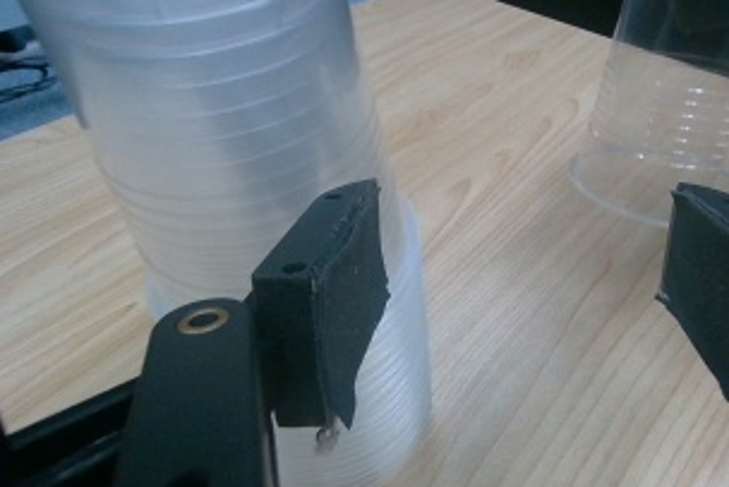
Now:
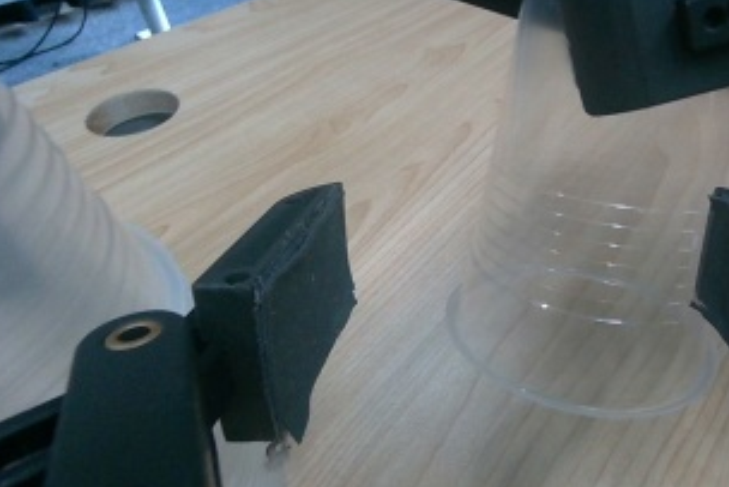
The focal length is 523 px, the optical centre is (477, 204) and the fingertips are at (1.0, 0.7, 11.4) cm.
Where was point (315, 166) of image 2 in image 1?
[420, 151]
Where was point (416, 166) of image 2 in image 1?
[506, 153]
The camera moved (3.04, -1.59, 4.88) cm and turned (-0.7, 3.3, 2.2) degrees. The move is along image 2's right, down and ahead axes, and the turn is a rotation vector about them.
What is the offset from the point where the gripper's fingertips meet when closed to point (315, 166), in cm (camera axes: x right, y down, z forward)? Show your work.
Same point in image 1: (420, 151)
Lens distortion: small
Corrected for the turn = (420, 151) rotated by (0.7, -3.3, -2.2) degrees = (387, 147)
Shift in x = 387 - 315 = 72 px
Pixels from centre = 387 - 477 = -90 px
Depth = (focal length × move right - pixels from centre × move ahead) / shift = (523 × 3.04 - (-90) × 4.88) / 72 = (1589.92 - (-439.2)) / 72 = 2029.12 / 72 = 28.2 cm
Right of the camera = (x - centre x) × depth / focal length = (315 - 477) × 28.2 / 523 = -8.7 cm
Down from the camera = (y - centre y) × depth / focal length = (166 - 204) × 28.2 / 523 = -2.0 cm
From the fingertips = (right, down, depth) - fingertips = (-8.7, -2.0, 28.2) - (1.0, 0.7, 11.4) = (-9.7, -2.7, 16.8) cm
Would the fingertips close on that exact spot? no
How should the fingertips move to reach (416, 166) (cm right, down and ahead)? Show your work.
Same point in image 1: (506, 153)
Lens distortion: small
Corrected for the turn = (506, 153) rotated by (0.7, -3.3, -2.2) degrees = (474, 146)
Shift in x = 474 - 416 = 58 px
Pixels from centre = 474 - 477 = -3 px
Depth = (focal length × move right - pixels from centre × move ahead) / shift = (523 × 3.04 - (-3) × 4.88) / 58 = (1589.92 - (-14.64)) / 58 = 1604.56 / 58 = 27.7 cm
Right of the camera = (x - centre x) × depth / focal length = (416 - 477) × 27.7 / 523 = -3.2 cm
Down from the camera = (y - centre y) × depth / focal length = (166 - 204) × 27.7 / 523 = -2.0 cm
From the fingertips = (right, down, depth) - fingertips = (-3.2, -2.0, 27.7) - (1.0, 0.7, 11.4) = (-4.2, -2.7, 16.3) cm
Would the fingertips close on that exact spot? no
